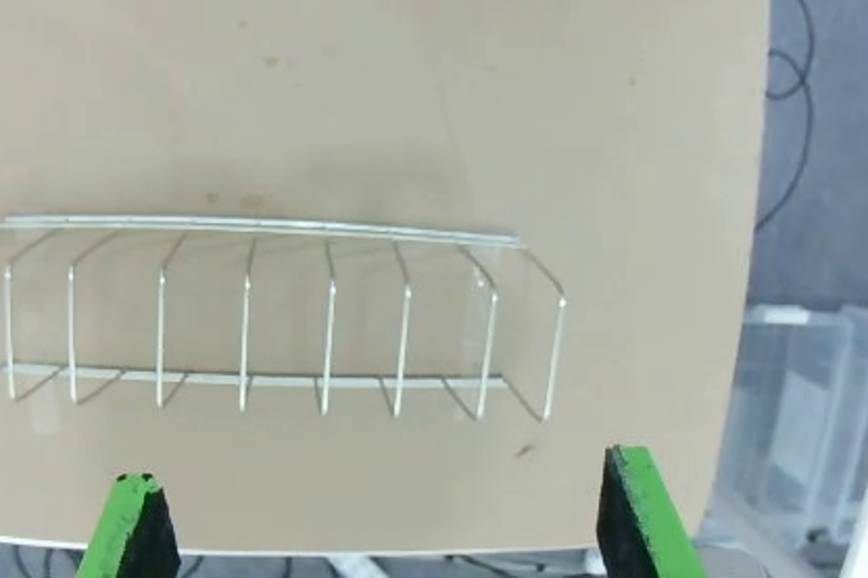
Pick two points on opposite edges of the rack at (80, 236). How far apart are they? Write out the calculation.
Real size ≈ 11.0 cm
Edge pixels: (246, 408), (252, 220)
Size in pixels = √((252 − 246)² + (408 − 220)²) = 188 px
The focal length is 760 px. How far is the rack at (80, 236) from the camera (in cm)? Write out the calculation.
Distance from the camera = focal length × real size / size in pixels = 760 × 11.0 / 188 = 44.5 cm
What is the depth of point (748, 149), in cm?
44.2
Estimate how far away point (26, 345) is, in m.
0.416
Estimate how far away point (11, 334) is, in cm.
41.3
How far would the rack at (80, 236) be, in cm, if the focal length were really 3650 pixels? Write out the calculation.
Distance from the camera = focal length × real size / size in pixels = 3650 × 11.0 / 188 = 213.6 cm
